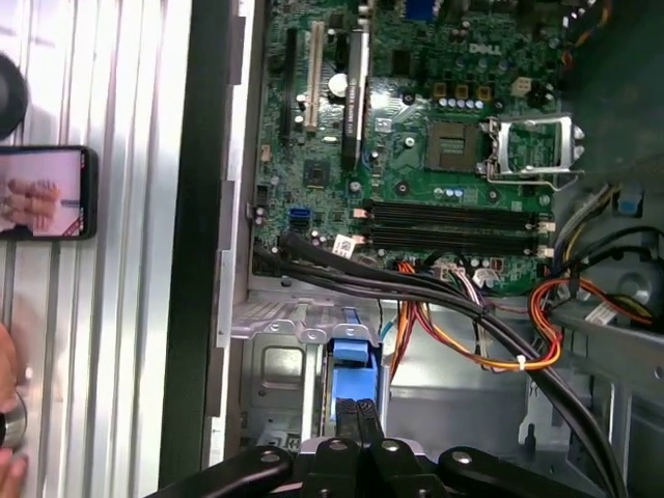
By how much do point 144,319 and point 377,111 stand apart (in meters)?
0.266

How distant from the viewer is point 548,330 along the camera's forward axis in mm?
289

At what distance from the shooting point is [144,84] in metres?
0.355

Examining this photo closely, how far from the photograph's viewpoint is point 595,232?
34.2 cm

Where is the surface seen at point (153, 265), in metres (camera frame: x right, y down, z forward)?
(-0.155, 0.010, 0.355)

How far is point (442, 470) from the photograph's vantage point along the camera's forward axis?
0.358ft

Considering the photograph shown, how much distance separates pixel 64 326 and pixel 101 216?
0.332ft

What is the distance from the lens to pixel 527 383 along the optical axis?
29.7 cm

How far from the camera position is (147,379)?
1.161ft

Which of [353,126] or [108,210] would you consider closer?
[353,126]

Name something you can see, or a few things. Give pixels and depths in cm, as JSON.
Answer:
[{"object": "phone", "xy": [47, 194], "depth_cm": 34.2}]

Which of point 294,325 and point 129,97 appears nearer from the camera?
point 294,325

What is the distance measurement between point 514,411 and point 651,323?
0.420 ft

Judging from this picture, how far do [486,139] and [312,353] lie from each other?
0.789 ft

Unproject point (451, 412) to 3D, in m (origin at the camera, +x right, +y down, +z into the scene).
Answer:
(0.104, 0.137, 0.353)

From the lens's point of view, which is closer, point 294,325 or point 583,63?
point 294,325

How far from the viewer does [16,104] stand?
0.351 m

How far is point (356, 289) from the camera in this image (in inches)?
10.40
